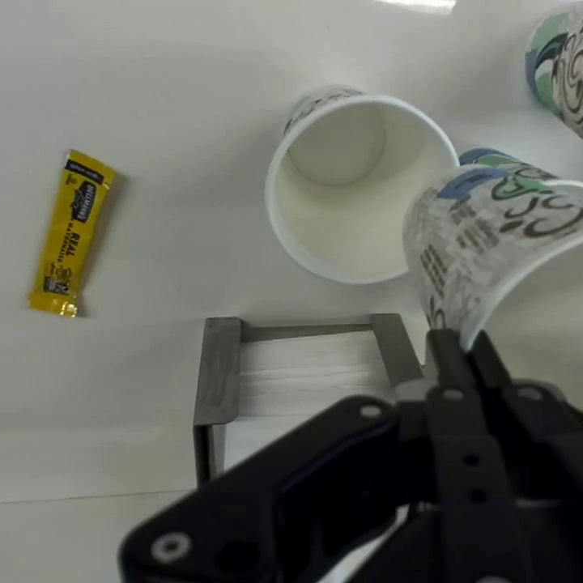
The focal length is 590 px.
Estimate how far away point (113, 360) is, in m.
0.416
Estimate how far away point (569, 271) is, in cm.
20.4
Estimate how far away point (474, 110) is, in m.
0.364
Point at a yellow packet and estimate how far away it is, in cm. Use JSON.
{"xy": [88, 176], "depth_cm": 34.5}
